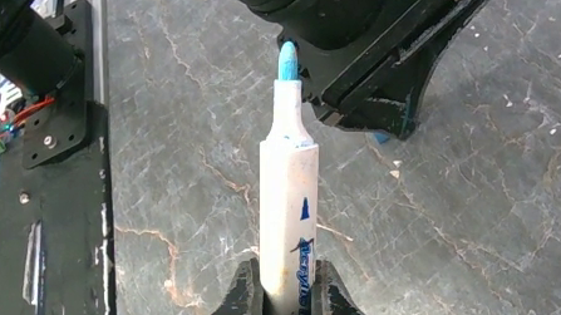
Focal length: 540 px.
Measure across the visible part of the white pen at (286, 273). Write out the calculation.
True size ≈ 1.2 cm
Edges: (260, 273), (313, 274)
Apparent size = √((313 - 260)² + (274 - 273)²) = 53 px
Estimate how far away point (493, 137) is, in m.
0.317
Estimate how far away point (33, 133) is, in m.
0.483
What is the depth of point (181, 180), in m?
0.401
